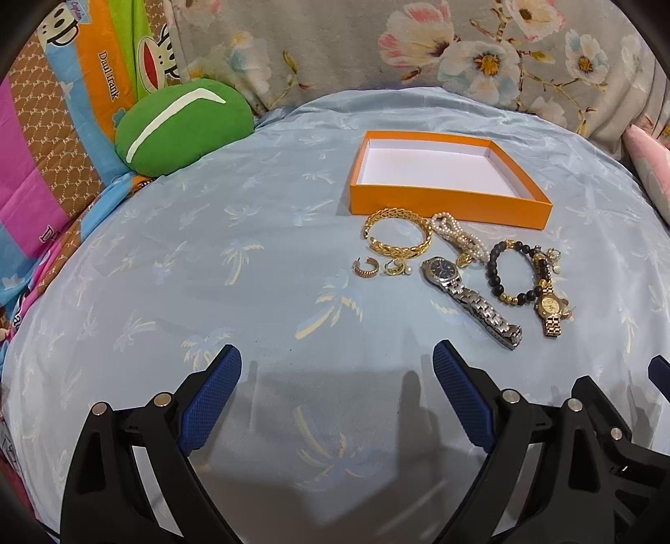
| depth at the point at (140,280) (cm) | 21.2 |
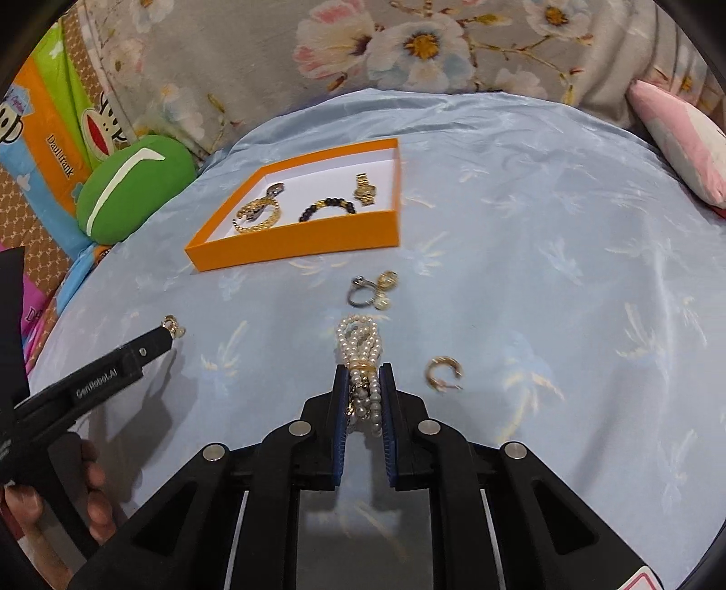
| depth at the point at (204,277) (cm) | 24.5 |
